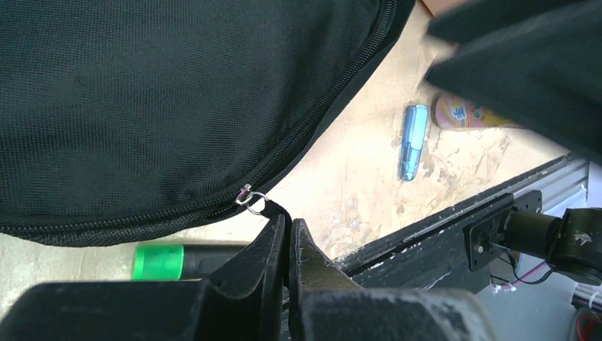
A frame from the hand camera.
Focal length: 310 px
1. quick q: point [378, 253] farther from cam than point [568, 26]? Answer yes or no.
yes
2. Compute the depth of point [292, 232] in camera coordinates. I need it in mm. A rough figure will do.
120
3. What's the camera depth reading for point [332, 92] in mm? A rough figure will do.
195
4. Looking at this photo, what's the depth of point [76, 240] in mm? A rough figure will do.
132
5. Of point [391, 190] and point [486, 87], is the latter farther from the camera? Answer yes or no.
no
